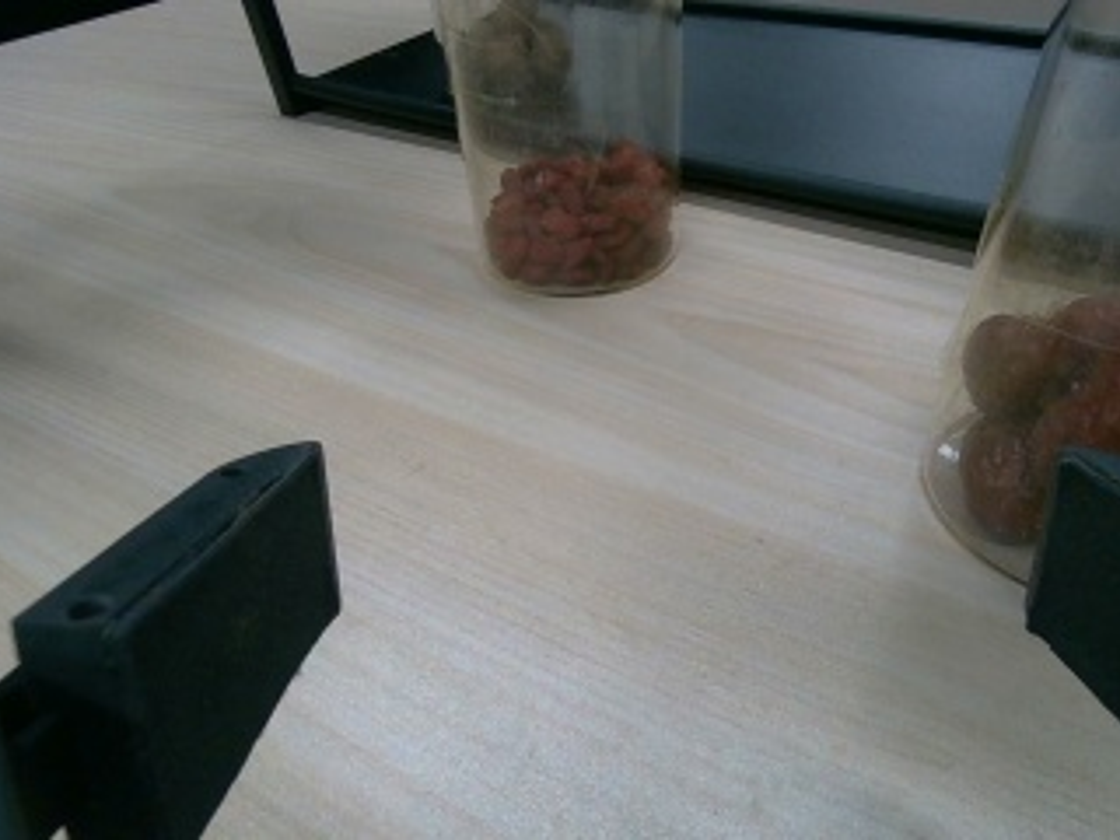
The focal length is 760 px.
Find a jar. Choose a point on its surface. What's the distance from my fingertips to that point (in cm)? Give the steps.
Where the fingertips would meet: pixel (668, 464), depth: about 11.2 cm
Jar: pixel (565, 64), depth: about 19.3 cm
Forward = object depth - fingertip depth = 19.3 - 11.2 = 8.1 cm
Right of the fingertips: about -2.0 cm
Down from the fingertips: about -9.7 cm
Straight-line distance = sqrt(forward^2 + right^2 + down^2) = sqrt(8.1^2 + (-2.0)^2 + (-9.7)^2) = 12.8 cm
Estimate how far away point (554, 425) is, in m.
0.190
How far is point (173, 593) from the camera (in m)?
0.061
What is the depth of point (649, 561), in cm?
15.7
